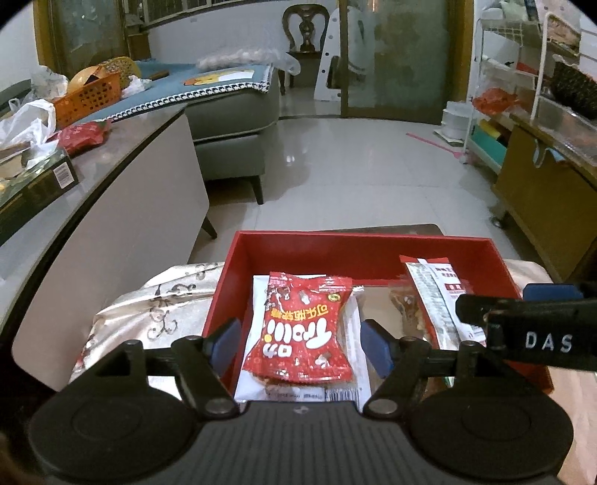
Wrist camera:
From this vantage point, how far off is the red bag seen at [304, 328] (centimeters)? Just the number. 21
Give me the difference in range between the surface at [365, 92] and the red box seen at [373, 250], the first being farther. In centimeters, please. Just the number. 118
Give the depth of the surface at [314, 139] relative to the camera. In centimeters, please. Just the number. 127
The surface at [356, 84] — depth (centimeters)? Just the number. 143
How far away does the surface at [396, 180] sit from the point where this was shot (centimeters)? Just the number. 98
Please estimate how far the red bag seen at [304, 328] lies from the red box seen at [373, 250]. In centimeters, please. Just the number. 11
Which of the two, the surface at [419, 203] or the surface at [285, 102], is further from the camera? surface at [285, 102]
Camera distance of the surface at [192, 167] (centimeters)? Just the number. 58
